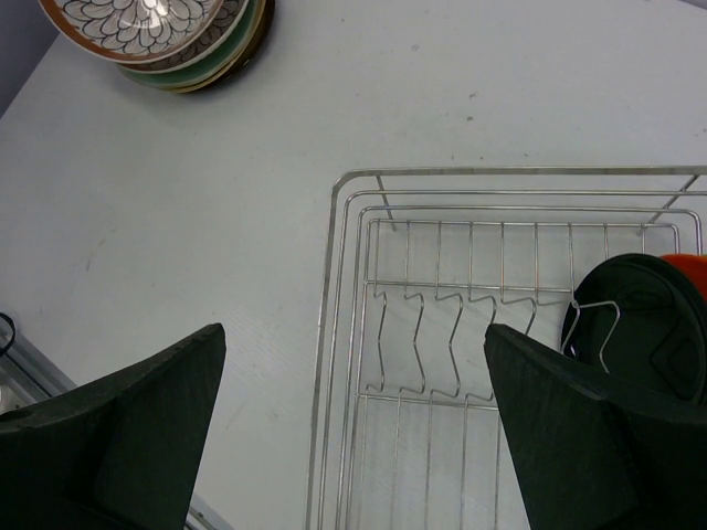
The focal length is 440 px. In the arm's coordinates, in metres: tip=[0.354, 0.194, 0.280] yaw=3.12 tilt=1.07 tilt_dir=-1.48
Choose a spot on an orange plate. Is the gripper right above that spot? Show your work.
Orange plate: pixel (685, 271)
Going straight down, the gripper lands at: (416, 353)
Gap right in the picture ≈ 0.199 m
Gap up in the picture ≈ 0.052 m
Picture right, in the arm's axes = (cos(yaw), sin(yaw)) = (cos(3.12), sin(3.12)) = (-1.000, 0.022)
Picture up, in the arm's axes = (-sin(yaw), cos(yaw)) = (-0.022, -1.000)
Move = gap right · picture right + gap up · picture up = 0.199 · (-1.000, 0.022) + 0.052 · (-0.022, -1.000) = (-0.200, -0.048) m
Target = tip + move = (0.354, 0.194) + (-0.200, -0.048) = (0.154, 0.146) m
Length of the move = √((-0.200)² + (-0.048)²) = 0.206 m
Lined up (within 0.02 m)? 0.206 ≥ 0.02, so no
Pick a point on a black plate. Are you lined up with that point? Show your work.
Black plate: pixel (635, 321)
Going straight down, the gripper lands at: (416, 353)
Gap right in the picture ≈ 0.172 m
Gap up in the picture ≈ 0.020 m
Picture right, in the arm's axes = (cos(yaw), sin(yaw)) = (cos(3.12), sin(3.12)) = (-1.000, 0.022)
Picture up, in the arm's axes = (-sin(yaw), cos(yaw)) = (-0.022, -1.000)
Move = gap right · picture right + gap up · picture up = 0.172 · (-1.000, 0.022) + 0.020 · (-0.022, -1.000) = (-0.172, -0.016) m
Target = tip + move = (0.354, 0.194) + (-0.172, -0.016) = (0.182, 0.178) m
Length of the move = √((-0.172)² + (-0.016)²) = 0.173 m
Lined up (within 0.02 m)? 0.173 ≥ 0.02, so no
